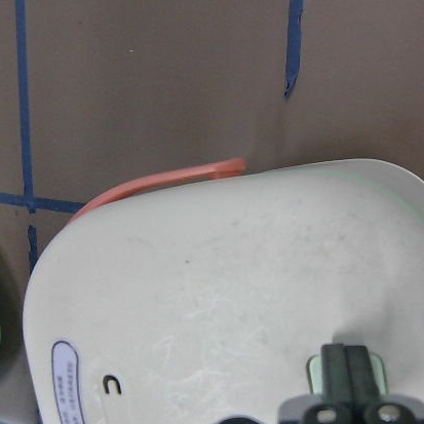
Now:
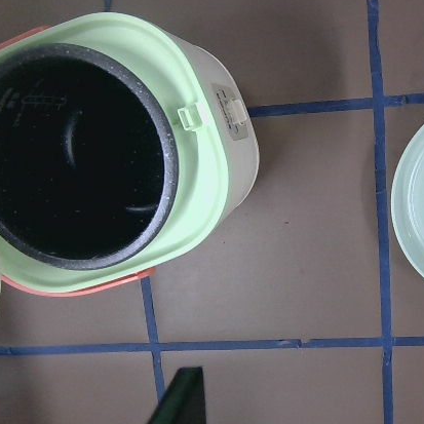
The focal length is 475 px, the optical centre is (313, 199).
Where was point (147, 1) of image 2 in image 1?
[343, 89]
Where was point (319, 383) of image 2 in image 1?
out of view
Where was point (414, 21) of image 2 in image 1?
out of view
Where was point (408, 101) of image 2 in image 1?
out of view
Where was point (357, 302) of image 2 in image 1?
out of view
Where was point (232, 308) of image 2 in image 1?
out of view
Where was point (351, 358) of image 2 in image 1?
out of view
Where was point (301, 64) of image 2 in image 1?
out of view
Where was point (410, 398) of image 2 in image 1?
out of view
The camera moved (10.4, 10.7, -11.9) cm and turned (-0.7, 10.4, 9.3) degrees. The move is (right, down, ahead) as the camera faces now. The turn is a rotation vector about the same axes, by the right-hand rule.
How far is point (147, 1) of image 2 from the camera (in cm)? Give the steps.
Match in image 1: (343, 89)
Lens distortion: small
Without the rotation = (343, 89) rotated by (0.7, -10.4, -9.3) degrees = (238, 86)
Parallax in x = 238 - 147 = 91 px
Pixels from centre = 238 - 313 = -75 px
Depth = (focal length × move right - pixels from centre × move ahead) / parallax = (475 × 10.4 - (-75) × (-11.9)) / 91 = (4940 - 892.5) / 91 = 4047.5 / 91 = 44.5 cm
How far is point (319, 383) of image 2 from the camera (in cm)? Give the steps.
Match in image 1: out of view, so can't triangulate
Depth by eye ≈ 50.3 cm
